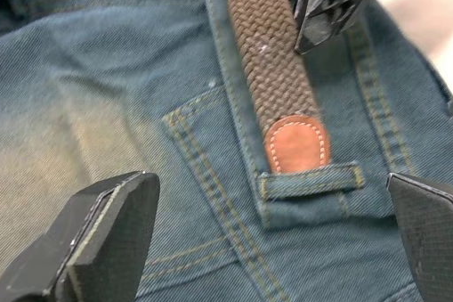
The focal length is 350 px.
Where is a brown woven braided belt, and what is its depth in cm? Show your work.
Position in the image: (294, 133)
Opposite edges: (243, 68), (298, 53)
Span in pixels = sqrt((298 - 243)^2 + (68 - 53)^2) = 57 px
True span: about 2.6 cm
Distance from the camera = focal length * true span / span in pixels = 350 * 2.6 / 57 = 16.0 cm
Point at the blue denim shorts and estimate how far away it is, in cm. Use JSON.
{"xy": [108, 73], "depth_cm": 16.9}
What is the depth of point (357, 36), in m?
0.180
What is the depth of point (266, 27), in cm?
16.6
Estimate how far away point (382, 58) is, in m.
0.178
